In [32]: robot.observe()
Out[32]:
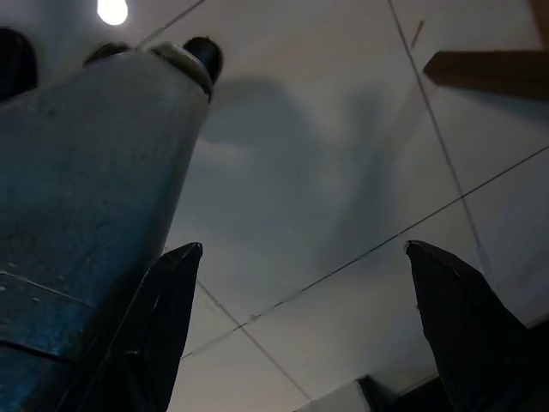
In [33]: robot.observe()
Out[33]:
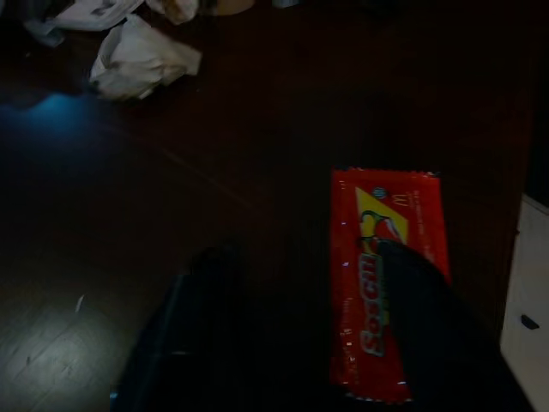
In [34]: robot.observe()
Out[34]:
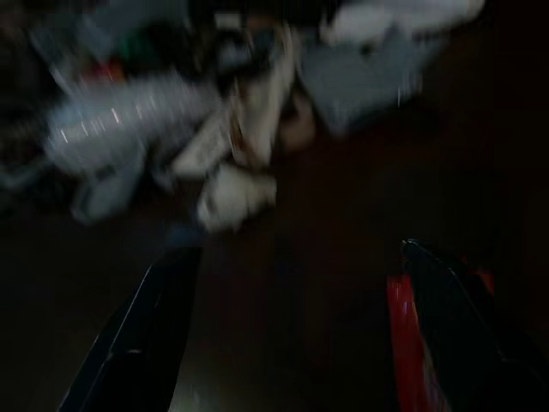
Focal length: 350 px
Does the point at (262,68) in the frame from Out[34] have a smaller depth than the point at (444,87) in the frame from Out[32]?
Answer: Yes.
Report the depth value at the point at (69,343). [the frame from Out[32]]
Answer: 7.5 cm.
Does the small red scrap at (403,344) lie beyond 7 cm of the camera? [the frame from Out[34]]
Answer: Yes.
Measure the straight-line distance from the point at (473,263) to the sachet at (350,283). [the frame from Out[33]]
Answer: 4.3 cm.
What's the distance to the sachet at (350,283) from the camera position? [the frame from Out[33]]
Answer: 10.3 cm.
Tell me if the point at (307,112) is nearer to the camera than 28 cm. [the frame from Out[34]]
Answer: Yes.
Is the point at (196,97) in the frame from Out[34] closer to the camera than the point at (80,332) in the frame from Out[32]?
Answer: No.
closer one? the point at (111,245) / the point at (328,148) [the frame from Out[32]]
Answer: The point at (111,245).
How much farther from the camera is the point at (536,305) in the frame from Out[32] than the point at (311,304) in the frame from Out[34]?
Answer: 80.2 cm.
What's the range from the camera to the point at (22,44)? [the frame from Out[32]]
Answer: 52.3 cm.
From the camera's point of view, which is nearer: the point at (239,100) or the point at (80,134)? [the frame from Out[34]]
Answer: The point at (239,100).
